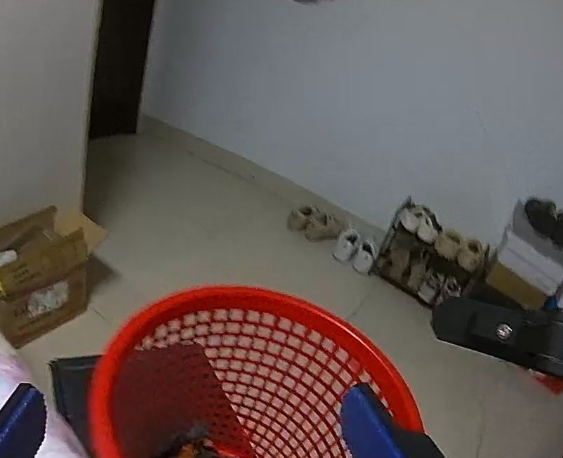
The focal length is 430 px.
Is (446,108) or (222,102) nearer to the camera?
(446,108)

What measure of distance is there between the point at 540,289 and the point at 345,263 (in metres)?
0.803

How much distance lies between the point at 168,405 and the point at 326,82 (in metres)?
1.726

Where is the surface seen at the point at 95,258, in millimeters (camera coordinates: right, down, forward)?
(-594, 88, 1300)

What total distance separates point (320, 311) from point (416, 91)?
1564 mm

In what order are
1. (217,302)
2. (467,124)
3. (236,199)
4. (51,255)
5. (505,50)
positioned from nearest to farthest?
(217,302)
(51,255)
(505,50)
(467,124)
(236,199)

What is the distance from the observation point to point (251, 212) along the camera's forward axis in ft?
6.129

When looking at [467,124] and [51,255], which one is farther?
[467,124]

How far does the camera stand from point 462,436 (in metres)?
1.132

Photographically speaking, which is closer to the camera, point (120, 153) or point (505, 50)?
point (505, 50)

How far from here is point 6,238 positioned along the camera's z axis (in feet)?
3.002

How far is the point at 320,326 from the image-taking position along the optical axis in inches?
12.47

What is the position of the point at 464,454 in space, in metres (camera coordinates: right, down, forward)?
(0.573, 0.626, 1.070)

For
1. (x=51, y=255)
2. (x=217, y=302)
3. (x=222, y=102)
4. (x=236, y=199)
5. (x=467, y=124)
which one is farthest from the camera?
(x=222, y=102)

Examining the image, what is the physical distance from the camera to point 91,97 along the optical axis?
1.996 m

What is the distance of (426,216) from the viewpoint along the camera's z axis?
162.1cm

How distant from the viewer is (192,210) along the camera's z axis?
5.710 ft

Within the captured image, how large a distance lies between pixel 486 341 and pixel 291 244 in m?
1.591

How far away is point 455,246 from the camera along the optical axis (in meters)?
1.541

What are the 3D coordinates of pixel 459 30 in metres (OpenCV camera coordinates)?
(0.729, -0.776, 1.474)

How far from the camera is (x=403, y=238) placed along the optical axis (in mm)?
1644

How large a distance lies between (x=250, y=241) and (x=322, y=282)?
31.6cm

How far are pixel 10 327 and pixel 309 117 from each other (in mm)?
1504
